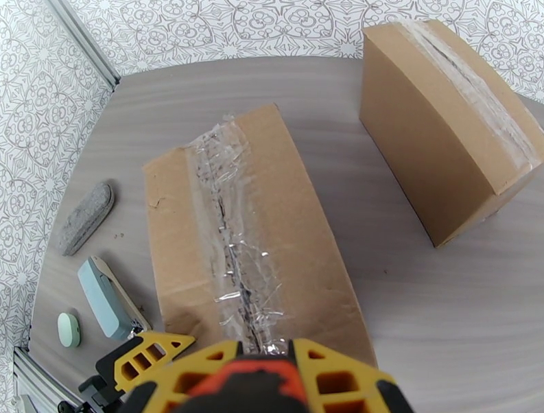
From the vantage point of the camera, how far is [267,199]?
0.204 m

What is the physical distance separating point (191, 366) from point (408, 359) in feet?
1.003

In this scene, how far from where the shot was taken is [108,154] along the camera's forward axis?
493 mm

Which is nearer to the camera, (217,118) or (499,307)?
(499,307)

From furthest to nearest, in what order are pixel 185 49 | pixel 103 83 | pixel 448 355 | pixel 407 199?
pixel 103 83 → pixel 185 49 → pixel 407 199 → pixel 448 355

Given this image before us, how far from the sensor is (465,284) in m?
0.289

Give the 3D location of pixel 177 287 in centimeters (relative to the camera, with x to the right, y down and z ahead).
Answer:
(-6.9, 5.9, 19.6)

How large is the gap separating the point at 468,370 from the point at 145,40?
840 millimetres

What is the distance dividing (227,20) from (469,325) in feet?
2.105

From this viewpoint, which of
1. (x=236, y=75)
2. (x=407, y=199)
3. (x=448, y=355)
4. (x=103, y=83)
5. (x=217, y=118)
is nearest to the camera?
(x=448, y=355)

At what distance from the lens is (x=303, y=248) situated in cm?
18.6

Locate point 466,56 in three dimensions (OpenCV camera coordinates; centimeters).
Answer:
(22.3, -17.0, 22.9)

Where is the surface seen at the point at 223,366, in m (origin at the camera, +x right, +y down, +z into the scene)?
(-0.013, 0.044, 0.070)

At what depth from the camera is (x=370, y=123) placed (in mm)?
377

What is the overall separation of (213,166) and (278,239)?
82 mm

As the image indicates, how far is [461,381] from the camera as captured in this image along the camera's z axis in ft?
0.785

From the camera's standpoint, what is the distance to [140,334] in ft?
0.509

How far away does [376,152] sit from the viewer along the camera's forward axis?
15.15 inches

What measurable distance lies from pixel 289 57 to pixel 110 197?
16.31 inches

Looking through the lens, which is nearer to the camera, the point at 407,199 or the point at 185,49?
the point at 407,199

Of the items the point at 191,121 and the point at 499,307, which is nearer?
the point at 499,307

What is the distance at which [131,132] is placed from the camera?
50.1 cm
